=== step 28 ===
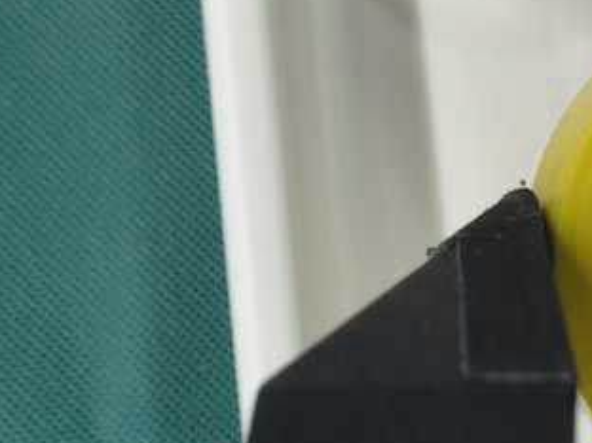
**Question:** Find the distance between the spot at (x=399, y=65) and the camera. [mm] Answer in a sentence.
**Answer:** It's 226 millimetres away.

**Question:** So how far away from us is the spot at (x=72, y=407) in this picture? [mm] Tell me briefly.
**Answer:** About 217 millimetres.

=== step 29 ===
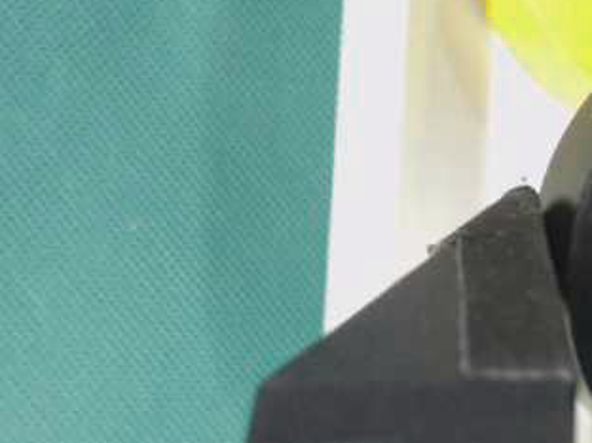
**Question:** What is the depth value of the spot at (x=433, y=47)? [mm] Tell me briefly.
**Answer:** Maybe 237 millimetres.

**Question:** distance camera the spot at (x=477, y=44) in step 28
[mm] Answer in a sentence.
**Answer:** Its depth is about 229 millimetres.

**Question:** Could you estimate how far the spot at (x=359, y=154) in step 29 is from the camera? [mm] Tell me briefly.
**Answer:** Around 191 millimetres.

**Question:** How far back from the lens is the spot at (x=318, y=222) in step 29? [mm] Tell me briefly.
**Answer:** Maybe 232 millimetres.

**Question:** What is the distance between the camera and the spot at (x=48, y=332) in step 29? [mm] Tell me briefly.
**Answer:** 219 millimetres.

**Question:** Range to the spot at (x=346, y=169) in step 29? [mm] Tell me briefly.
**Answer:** 191 millimetres, roughly.

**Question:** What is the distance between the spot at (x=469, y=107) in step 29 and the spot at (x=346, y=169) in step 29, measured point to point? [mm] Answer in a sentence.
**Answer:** It comes to 56 millimetres.

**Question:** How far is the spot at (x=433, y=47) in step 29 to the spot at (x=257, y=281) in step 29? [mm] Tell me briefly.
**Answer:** Best guess: 56 millimetres.

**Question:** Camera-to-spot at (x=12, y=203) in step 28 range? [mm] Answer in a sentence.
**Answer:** It's roughly 219 millimetres from the lens.

